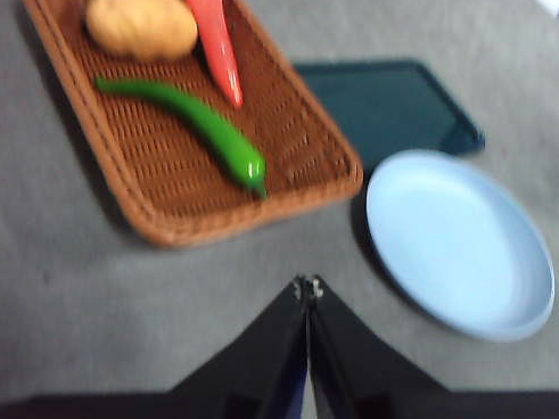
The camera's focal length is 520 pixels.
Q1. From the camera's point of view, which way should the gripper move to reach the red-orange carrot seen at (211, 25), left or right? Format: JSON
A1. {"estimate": "left"}

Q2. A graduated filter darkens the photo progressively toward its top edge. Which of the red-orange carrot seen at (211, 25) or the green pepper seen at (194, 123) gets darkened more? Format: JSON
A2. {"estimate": "the red-orange carrot"}

